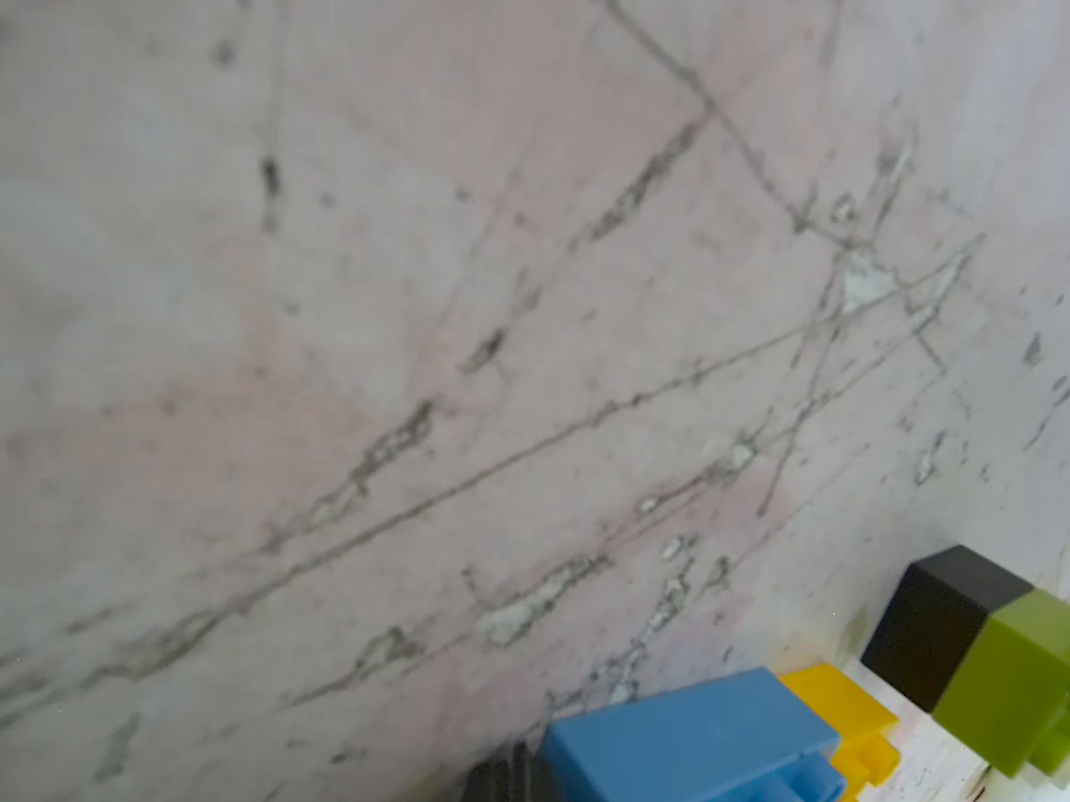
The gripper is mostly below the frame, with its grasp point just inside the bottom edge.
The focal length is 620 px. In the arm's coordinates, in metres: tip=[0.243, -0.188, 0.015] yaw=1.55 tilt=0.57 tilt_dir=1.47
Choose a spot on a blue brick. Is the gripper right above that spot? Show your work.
Blue brick: at (693, 770)
Where the gripper would land: (500, 783)
Offset right in the image ≈ 0.025 m
Offset up in the image ≈ 0.002 m
Image right, in the arm's axes = (cos(yaw), sin(yaw)) = (cos(1.55), sin(1.55)) = (0.021, 1.000)
Image up, in the arm's axes = (-sin(yaw), cos(yaw)) = (-1.000, 0.021)
Move = offset right × image right + offset up × image up = 0.025 × (0.021, 1.000) + 0.002 × (-1.000, 0.021) = (-0.001, 0.025) m
New position = tip + move = (0.243, -0.188) + (-0.001, 0.025) = (0.242, -0.163) m
Distance to move = √((-0.001)² + 0.025²) = 0.025 m
Lined up (within 0.02 m)? 0.025 ≥ 0.02, so no
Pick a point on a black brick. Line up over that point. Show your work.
Black brick: at (939, 628)
Where the gripper would land: (500, 783)
Offset right in the image ≈ 0.119 m
Offset up in the image ≈ -0.023 m (measured parallel to the ground, though from here the point appears above the landing spot)
Image right, in the arm's axes = (cos(yaw), sin(yaw)) = (cos(1.55), sin(1.55)) = (0.021, 1.000)
Image up, in the arm's axes = (-sin(yaw), cos(yaw)) = (-1.000, 0.021)
Move = offset right × image right + offset up × image up = 0.119 × (0.021, 1.000) + (-0.023) × (-1.000, 0.021) = (0.025, 0.119) m
New position = tip + move = (0.243, -0.188) + (0.025, 0.119) = (0.268, -0.069) m
Distance to move = √(0.025² + 0.119²) = 0.122 m
Already lined up (within 0.02 m)? 0.122 ≥ 0.02, so no
